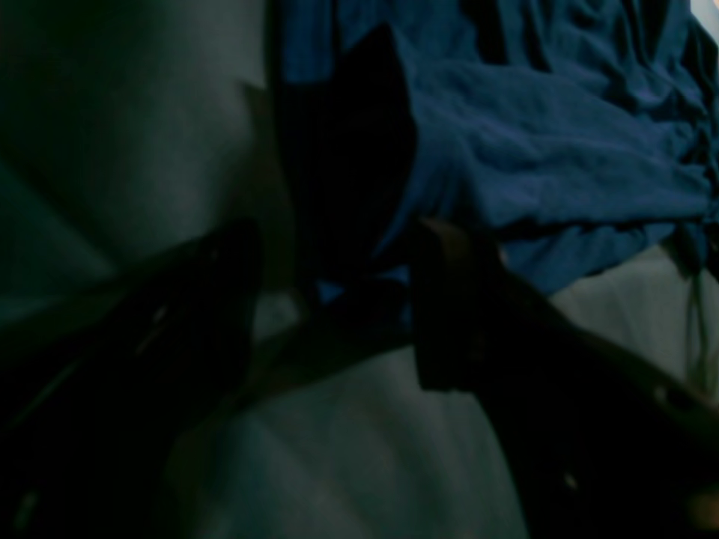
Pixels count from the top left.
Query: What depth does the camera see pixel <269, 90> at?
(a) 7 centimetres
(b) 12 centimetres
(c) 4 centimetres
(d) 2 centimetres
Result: b
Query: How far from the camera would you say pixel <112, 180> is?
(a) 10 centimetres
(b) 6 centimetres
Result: a
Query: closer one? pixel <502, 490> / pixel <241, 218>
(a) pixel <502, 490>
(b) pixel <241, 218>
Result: b
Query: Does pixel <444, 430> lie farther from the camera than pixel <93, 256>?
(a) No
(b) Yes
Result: b
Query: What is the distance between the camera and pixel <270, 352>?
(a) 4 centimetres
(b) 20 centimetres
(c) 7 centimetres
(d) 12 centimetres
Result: d
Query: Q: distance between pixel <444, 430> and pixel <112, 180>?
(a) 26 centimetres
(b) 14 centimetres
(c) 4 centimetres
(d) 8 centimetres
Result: b
